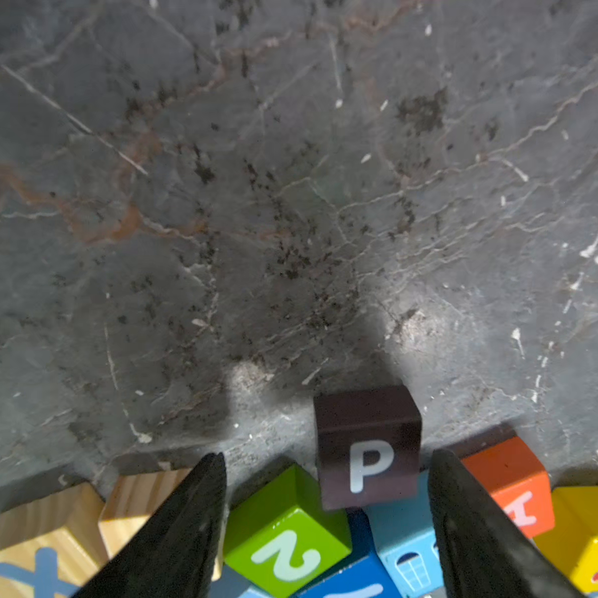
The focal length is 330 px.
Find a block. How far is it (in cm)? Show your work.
Pixel: (510, 479)
Edges: (489, 447), (554, 523)
Size in the image = √((554 - 489)² + (523 - 447)²) = 100 px
Real size ≈ 3.2 cm
Distance from the camera = focal length × real size / size in the image = 330 × 3.2 / 100 = 10.6 cm
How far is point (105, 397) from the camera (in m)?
0.09
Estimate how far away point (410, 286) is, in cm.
9.3
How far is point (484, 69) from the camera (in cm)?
7.7
